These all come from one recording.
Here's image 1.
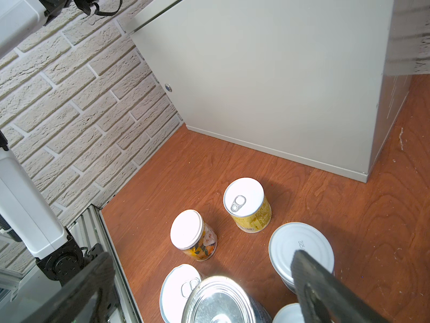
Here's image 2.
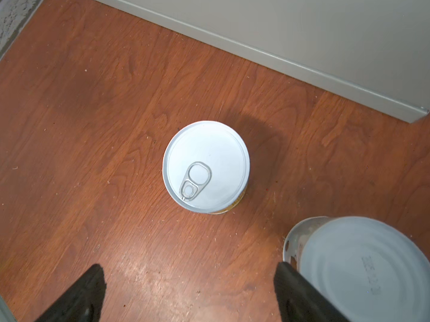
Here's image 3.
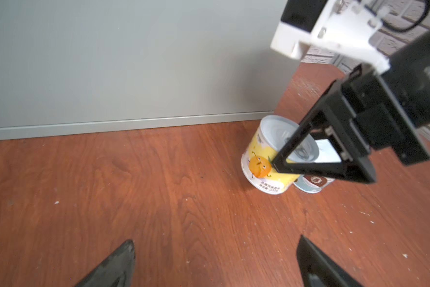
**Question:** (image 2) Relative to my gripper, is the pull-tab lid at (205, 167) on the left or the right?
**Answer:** Right.

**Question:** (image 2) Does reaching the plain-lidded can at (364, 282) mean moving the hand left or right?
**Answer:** Right.

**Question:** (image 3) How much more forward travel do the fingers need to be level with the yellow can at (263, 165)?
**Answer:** 104 millimeters.

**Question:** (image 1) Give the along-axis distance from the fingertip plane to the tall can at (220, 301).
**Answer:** 51 millimeters.

